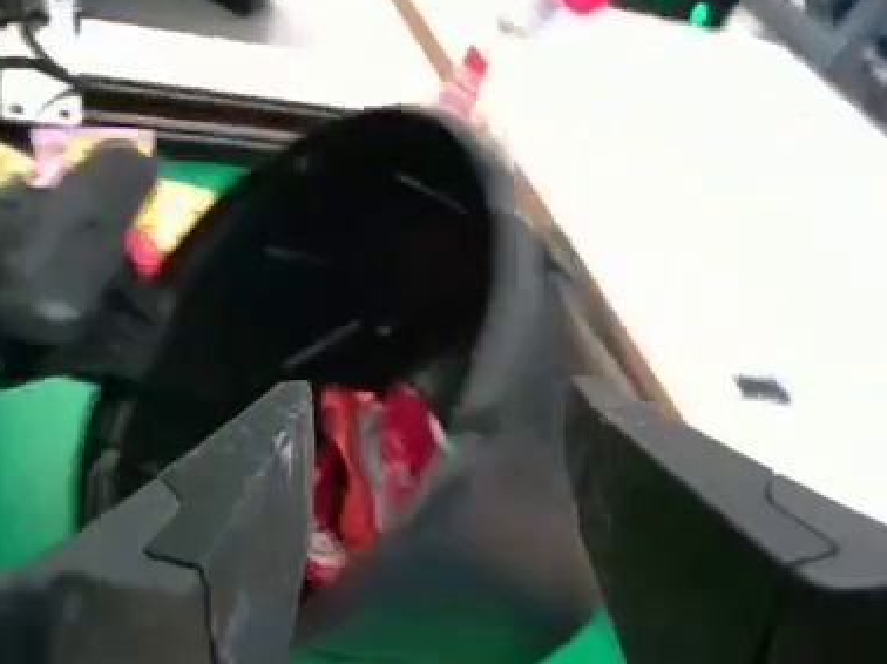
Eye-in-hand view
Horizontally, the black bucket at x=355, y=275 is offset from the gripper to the left.
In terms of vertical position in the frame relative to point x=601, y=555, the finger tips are further up.
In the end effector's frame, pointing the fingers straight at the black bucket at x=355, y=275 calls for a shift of 14 mm left and 48 mm down.
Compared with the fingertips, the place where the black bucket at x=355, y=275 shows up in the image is higher.
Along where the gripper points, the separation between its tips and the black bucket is 203 mm.
